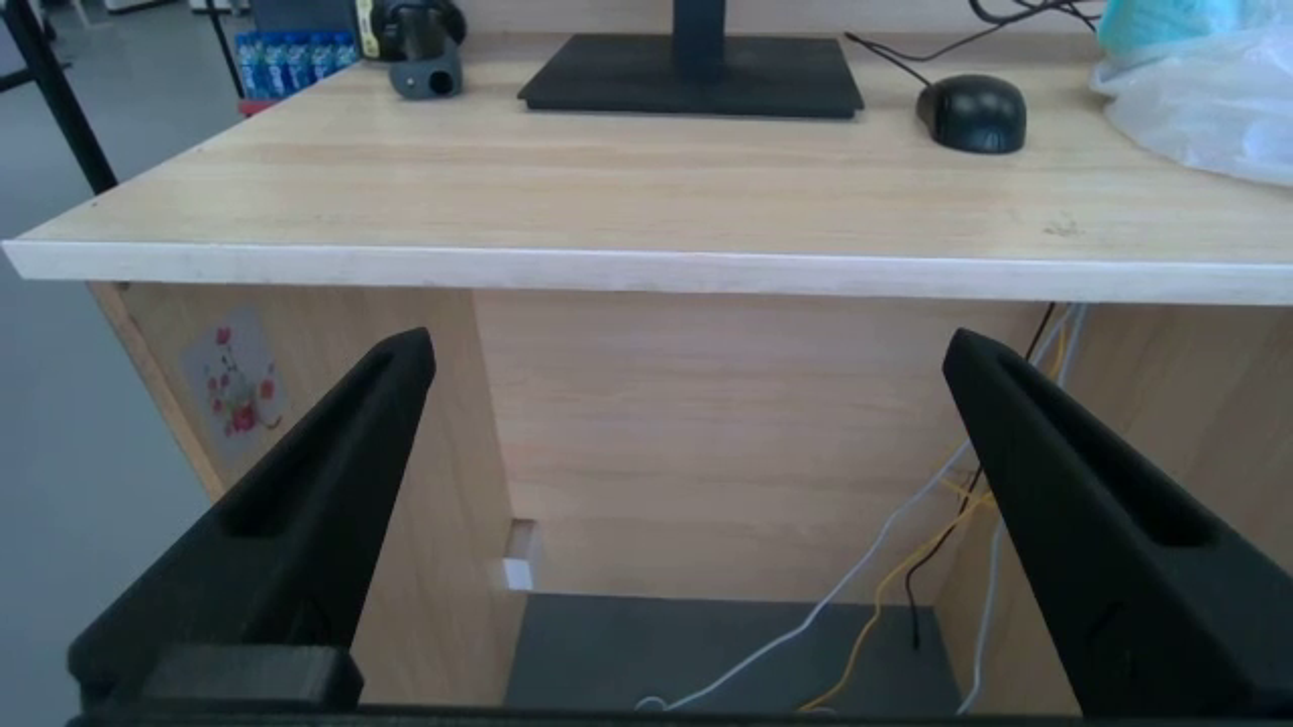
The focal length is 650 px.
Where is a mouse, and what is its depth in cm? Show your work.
Pixel: (972, 110)
Edge pixels: (918, 114), (1025, 114)
Size in the image = 1025 - 918 = 107 px
Physical size ≈ 6.1 cm
Depth = focal length * physical size / size in the image = 650 * 6.1 / 107 = 37.1 cm
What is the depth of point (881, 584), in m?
1.13
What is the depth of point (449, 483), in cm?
78.1
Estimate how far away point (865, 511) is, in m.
1.04
